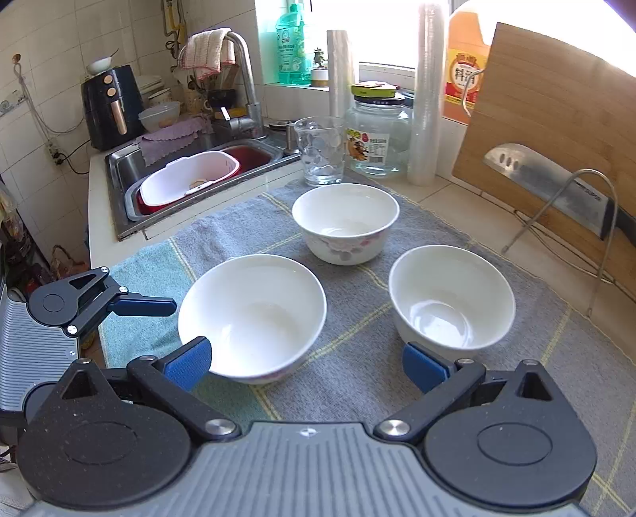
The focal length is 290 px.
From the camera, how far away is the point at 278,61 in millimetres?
688

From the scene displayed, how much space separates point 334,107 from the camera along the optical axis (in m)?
0.49

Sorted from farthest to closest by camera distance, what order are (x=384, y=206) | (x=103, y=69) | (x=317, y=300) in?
1. (x=103, y=69)
2. (x=384, y=206)
3. (x=317, y=300)

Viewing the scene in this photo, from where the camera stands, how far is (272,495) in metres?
0.04

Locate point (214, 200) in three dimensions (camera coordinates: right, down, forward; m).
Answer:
(-0.149, -0.114, 0.455)

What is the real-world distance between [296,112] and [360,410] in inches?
28.64

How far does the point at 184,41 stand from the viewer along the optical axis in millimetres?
958

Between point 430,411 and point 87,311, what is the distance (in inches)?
8.20

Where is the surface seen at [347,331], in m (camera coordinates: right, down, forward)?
(0.035, 0.052, 0.255)

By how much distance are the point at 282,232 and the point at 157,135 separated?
80.4 centimetres

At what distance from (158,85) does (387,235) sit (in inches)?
53.98

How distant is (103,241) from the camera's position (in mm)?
407

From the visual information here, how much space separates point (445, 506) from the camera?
0.03m

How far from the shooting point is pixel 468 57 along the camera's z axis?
310mm

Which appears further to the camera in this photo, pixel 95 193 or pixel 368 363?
pixel 95 193

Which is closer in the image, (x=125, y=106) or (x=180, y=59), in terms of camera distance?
(x=180, y=59)

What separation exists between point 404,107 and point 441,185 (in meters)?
0.14

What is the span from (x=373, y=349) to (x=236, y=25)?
3.162ft

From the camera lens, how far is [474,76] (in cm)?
32.3

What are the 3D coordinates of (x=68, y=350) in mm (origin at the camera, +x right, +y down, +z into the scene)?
(-143, 47, 131)

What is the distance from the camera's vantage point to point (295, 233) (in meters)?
0.36

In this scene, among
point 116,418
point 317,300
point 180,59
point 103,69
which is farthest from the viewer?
point 103,69

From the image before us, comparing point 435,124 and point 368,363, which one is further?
point 435,124
